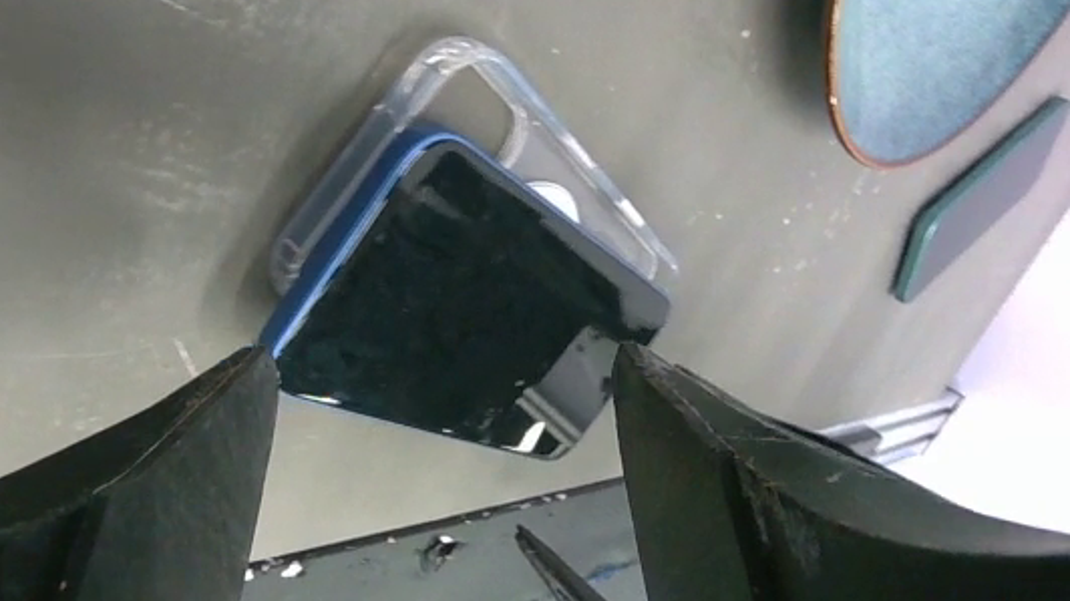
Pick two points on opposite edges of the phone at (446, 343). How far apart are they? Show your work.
Physical span ≈ 6.9 cm
Opposite edges: (391, 420), (548, 204)
Span in the image = √((548 - 391)² + (420 - 204)²) = 267 px
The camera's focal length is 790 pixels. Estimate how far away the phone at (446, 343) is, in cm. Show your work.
Distance = focal length × physical span / span in the image = 790 × 6.9 / 267 = 20.4 cm
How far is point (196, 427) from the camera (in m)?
0.104
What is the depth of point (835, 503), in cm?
7.5
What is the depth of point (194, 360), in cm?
18.1
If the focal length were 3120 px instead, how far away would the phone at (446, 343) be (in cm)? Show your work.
Distance = focal length × physical span / span in the image = 3120 × 6.9 / 267 = 80.6 cm
